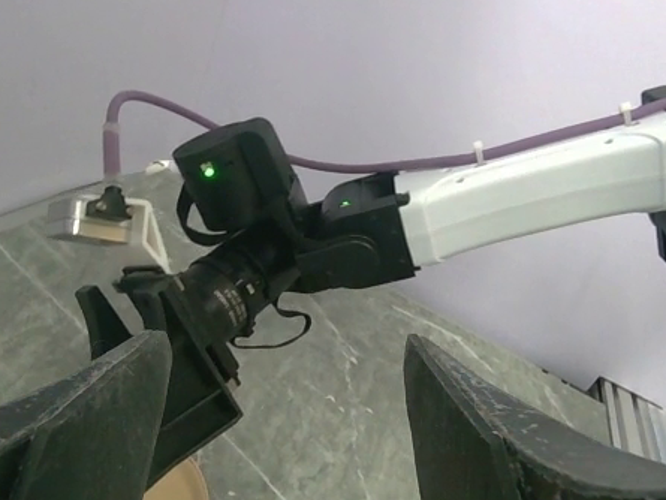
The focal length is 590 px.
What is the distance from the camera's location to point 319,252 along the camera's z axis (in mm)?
387

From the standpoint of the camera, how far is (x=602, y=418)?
0.75 meters

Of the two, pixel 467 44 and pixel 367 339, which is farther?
pixel 467 44

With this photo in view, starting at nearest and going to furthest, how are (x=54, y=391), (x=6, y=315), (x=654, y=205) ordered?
(x=54, y=391)
(x=654, y=205)
(x=6, y=315)

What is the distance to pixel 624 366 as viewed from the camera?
2.710 feet

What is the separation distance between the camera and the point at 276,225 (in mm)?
391

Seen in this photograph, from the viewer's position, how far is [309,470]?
0.49m

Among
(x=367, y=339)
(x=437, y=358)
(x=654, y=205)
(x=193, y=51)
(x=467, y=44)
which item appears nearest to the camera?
(x=437, y=358)

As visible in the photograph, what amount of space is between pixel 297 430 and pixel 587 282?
0.48 meters

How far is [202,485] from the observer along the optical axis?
43.7 cm

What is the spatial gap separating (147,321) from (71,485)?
251 millimetres

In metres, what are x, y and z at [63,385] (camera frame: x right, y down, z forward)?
(-0.048, 0.024, 0.102)

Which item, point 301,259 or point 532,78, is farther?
point 532,78

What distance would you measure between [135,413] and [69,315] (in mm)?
469

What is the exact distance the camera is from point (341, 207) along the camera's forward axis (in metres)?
0.40

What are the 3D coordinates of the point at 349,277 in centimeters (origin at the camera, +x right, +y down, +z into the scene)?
(1.1, 1.9, 39.1)

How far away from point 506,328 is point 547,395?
134 millimetres

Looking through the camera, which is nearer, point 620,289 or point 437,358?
point 437,358

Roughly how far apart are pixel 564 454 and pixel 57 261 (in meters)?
0.61

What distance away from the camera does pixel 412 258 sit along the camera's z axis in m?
0.39

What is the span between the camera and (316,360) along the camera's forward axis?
62.7 cm

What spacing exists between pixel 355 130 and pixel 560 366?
1.474ft

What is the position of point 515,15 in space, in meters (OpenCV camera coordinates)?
(0.218, -0.280, 0.720)
